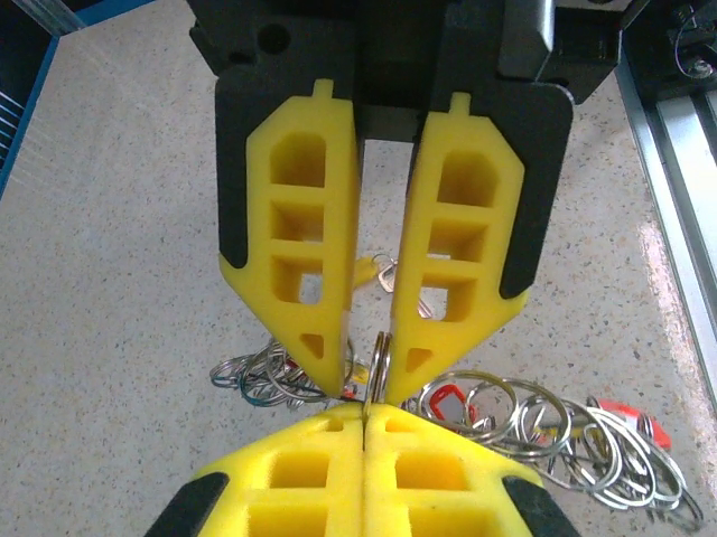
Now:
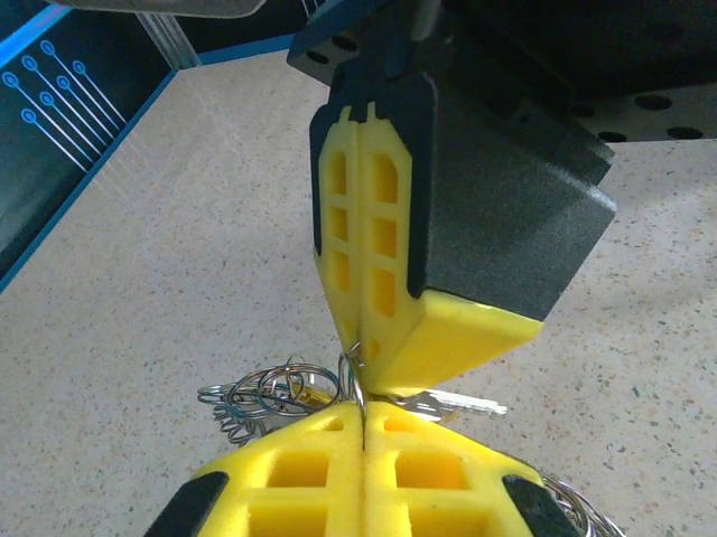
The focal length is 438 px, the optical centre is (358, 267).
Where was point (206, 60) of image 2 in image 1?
[87, 20]
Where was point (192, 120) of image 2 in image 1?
[91, 95]
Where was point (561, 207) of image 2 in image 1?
moved
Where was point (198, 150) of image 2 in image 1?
[108, 128]
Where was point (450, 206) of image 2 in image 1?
moved
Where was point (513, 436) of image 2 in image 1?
hidden
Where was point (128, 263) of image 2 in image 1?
[72, 257]
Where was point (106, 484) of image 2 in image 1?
[113, 449]
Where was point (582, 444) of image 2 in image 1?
hidden
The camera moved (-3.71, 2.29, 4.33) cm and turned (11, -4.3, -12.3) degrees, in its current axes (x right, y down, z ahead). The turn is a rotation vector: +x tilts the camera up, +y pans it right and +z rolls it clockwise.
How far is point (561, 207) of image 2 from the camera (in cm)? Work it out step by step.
In image 1: it moved, so can't triangulate
Depth ≈ 8.9 cm
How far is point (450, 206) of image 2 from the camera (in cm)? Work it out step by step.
In image 1: it moved, so can't triangulate
Depth ≈ 7.5 cm
